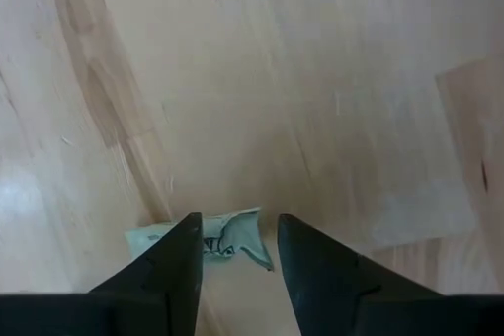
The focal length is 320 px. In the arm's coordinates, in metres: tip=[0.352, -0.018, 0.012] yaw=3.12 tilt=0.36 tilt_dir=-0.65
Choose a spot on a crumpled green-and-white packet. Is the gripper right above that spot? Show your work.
Crumpled green-and-white packet: pixel (219, 240)
Spot straight below the gripper: (245, 223)
Offset right in the image ≈ -0.010 m
Offset up in the image ≈ -0.007 m
Image right, in the arm's axes = (cos(yaw), sin(yaw)) = (cos(3.12), sin(3.12)) = (-1.000, 0.022)
Image up, in the arm's axes = (-sin(yaw), cos(yaw)) = (-0.022, -1.000)
Move = offset right · image right + offset up · image up = -0.010 · (-1.000, 0.022) + (-0.007) · (-0.022, -1.000) = (0.010, 0.007) m
Target = tip + move = (0.352, -0.018) + (0.010, 0.007) = (0.362, -0.011) m
Length of the move = √(0.010² + 0.007²) = 0.012 m
Lined up (within 0.02 m)? 0.012 < 0.02, so yes
